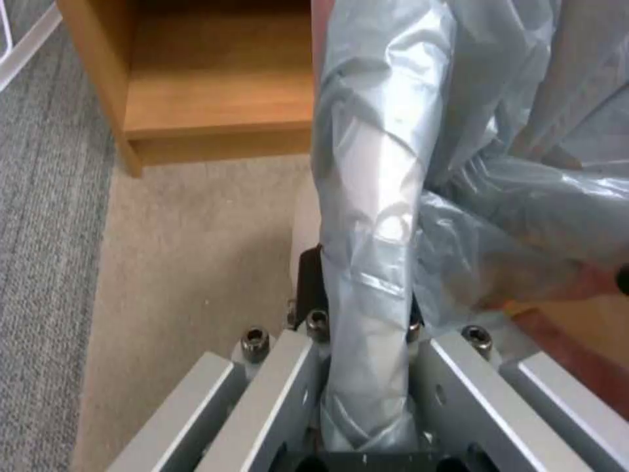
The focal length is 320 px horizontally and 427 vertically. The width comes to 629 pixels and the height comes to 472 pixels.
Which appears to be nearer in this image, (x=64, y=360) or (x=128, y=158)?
(x=64, y=360)

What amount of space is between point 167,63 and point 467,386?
0.522 m

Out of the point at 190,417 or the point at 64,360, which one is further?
the point at 64,360

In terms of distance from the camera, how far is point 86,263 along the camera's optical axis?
1.369 ft

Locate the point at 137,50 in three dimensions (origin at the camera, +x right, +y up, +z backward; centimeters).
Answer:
(-26.5, 20.7, -47.8)

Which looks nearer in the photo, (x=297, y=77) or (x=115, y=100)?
(x=115, y=100)

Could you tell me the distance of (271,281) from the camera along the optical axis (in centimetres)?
43.7

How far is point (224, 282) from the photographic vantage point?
42.8cm

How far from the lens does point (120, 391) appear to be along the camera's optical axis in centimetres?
36.3

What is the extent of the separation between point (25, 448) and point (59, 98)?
15.45 inches

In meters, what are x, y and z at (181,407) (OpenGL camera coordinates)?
(-0.031, -0.030, -0.075)

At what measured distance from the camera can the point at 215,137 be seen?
0.470 metres

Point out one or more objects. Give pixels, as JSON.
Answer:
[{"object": "bag", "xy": [367, 262]}]

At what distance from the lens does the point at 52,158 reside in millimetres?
470

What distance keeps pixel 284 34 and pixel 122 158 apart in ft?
0.972

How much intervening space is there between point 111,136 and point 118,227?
0.430ft

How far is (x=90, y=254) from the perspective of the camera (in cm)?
42.2

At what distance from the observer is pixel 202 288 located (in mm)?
421
